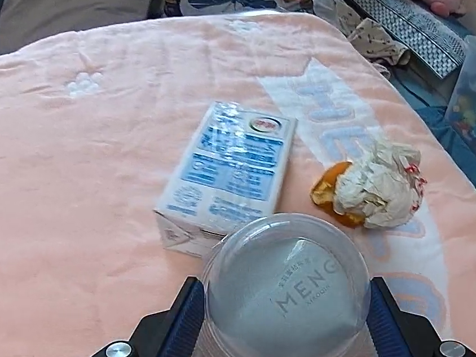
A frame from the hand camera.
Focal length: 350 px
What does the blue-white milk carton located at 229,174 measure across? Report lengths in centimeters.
6 centimeters

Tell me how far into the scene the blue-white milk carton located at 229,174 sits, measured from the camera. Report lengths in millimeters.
203 millimeters

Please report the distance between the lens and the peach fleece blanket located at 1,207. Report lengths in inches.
8 inches

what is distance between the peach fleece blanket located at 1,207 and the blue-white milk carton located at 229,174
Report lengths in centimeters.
19 centimeters

